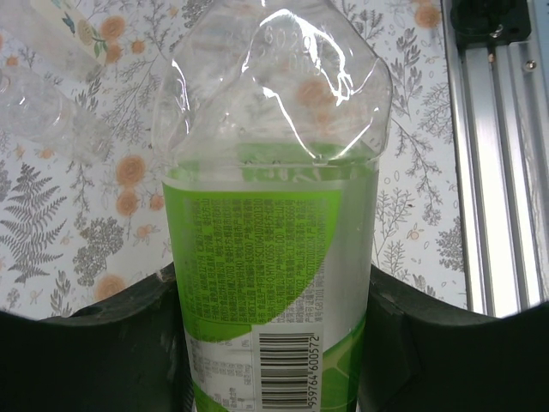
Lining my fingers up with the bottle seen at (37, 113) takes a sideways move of 23.7 cm to the left.
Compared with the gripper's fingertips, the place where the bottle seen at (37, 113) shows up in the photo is higher.
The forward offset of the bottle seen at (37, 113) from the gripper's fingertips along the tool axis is 19.9 cm.
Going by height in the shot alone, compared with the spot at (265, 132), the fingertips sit lower.
